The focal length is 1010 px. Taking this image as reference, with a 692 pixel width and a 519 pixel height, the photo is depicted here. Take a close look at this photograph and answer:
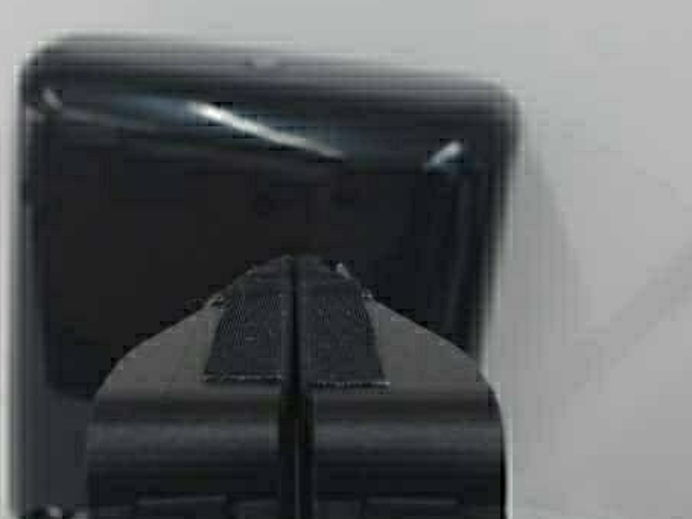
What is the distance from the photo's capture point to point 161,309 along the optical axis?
1.977 feet

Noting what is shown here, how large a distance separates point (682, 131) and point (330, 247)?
0.268 m

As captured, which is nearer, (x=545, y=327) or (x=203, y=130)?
(x=203, y=130)

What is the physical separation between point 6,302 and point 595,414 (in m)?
0.463

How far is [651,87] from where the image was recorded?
0.678 meters

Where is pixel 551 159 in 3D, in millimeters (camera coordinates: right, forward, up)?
(141, 703, 69)

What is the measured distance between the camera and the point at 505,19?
67.8 cm

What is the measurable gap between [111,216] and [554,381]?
13.74 inches

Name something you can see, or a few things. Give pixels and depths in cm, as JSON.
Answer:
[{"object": "black dispenser", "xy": [262, 226], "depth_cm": 58.1}]

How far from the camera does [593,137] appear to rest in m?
0.694

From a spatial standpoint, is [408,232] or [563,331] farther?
[563,331]

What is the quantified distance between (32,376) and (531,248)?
1.154 ft

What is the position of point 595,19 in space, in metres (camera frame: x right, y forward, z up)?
(0.164, 0.670, 0.158)

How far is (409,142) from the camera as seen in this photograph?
0.573m

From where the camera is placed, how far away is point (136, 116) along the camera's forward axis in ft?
1.930

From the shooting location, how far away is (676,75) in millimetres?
673

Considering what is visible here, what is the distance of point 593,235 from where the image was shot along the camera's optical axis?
714mm
